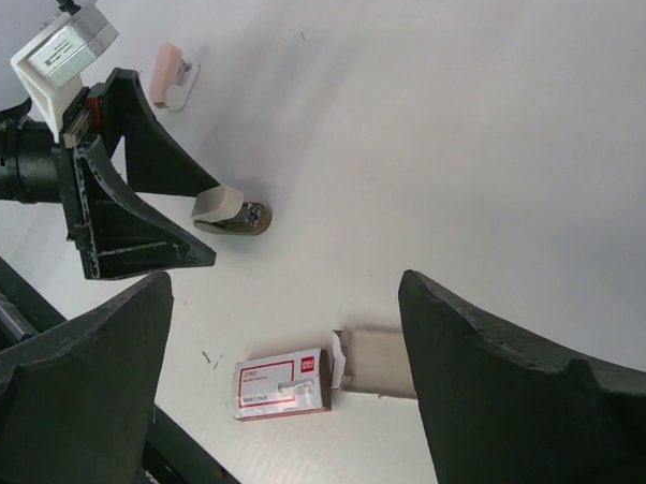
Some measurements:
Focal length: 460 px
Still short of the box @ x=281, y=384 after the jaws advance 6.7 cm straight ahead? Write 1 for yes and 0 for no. 0
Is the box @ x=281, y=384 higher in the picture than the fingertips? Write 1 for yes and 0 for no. 0
